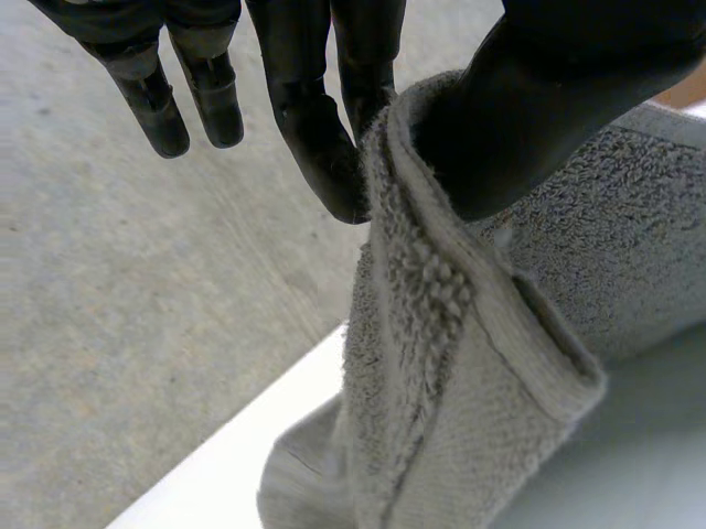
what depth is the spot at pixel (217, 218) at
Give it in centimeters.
66.4 cm.

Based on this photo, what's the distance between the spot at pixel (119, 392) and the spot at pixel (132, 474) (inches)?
4.3 in.

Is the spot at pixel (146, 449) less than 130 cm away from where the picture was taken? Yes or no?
Yes.

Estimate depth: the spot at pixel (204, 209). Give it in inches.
25.8 in.

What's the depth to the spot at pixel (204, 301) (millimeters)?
642 mm.

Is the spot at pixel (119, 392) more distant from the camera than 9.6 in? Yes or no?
Yes.

